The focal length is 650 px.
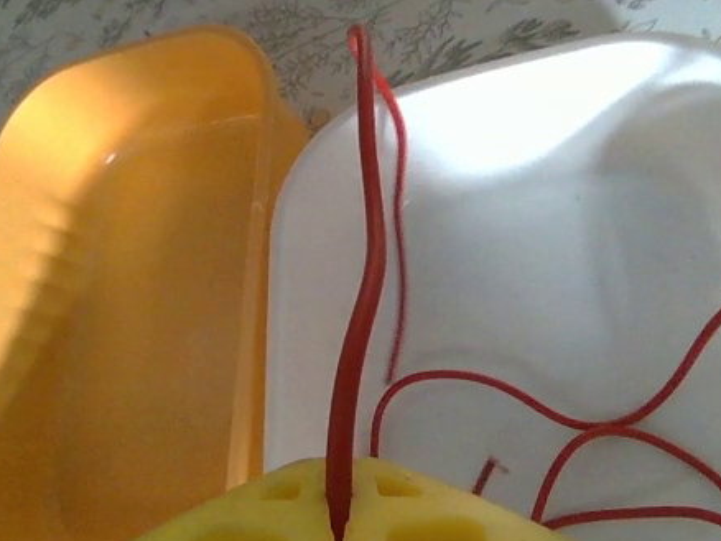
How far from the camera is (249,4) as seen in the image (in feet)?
1.173

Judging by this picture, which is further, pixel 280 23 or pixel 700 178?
pixel 280 23

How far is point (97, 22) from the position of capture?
407 mm

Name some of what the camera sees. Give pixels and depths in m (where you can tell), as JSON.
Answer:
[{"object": "red cable", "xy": [371, 265]}, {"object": "white tray", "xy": [654, 135], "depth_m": 0.234}]

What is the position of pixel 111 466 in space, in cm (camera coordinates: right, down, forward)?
(-11.8, 9.3, 30.0)

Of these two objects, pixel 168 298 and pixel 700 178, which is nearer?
pixel 700 178

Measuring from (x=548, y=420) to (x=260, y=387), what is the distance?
10.4 cm

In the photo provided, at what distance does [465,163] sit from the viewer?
26.2 centimetres

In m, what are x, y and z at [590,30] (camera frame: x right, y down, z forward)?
(0.097, -0.102, 0.272)

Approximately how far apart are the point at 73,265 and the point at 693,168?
293 millimetres

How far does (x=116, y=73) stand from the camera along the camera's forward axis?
302mm

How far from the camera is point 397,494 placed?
81 mm

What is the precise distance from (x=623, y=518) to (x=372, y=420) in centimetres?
9.4

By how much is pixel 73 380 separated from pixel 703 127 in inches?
11.79

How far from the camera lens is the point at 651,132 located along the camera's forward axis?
233 mm

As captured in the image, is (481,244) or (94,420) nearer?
(481,244)

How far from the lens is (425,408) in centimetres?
25.1

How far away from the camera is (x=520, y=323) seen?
247 mm
